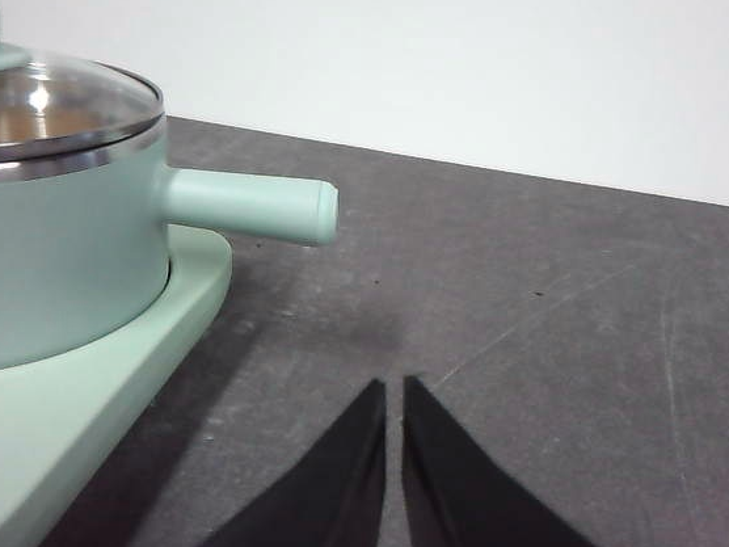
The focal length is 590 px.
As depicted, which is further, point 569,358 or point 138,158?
point 569,358

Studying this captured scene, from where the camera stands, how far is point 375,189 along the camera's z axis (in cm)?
61.4

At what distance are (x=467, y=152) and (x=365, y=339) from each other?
0.391 meters

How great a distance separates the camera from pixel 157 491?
27.2cm

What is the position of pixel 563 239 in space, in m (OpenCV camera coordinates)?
(0.189, -0.032, 0.554)

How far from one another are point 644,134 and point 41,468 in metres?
0.655

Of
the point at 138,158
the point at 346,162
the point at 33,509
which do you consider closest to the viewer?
the point at 33,509

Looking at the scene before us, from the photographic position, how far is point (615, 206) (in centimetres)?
64.2

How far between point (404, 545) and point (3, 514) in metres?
0.153

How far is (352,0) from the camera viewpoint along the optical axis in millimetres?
647

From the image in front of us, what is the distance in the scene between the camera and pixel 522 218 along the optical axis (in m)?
0.586

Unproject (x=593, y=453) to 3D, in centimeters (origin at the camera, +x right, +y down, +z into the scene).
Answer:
(12.3, 9.6, 31.6)

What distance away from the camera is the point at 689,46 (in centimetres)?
60.3

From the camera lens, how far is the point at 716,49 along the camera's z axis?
1.965 ft

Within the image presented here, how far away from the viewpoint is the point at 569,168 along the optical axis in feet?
2.260

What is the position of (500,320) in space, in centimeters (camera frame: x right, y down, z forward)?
(9.7, 3.4, 41.9)

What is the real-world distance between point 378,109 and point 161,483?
1.724 feet

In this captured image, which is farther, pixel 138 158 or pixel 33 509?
pixel 138 158

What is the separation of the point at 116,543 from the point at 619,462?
24.3cm

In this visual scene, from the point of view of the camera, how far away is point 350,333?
39.0cm

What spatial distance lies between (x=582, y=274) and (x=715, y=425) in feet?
0.581

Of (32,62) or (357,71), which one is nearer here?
(32,62)

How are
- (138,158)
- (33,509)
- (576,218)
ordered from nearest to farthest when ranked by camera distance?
(33,509) < (138,158) < (576,218)
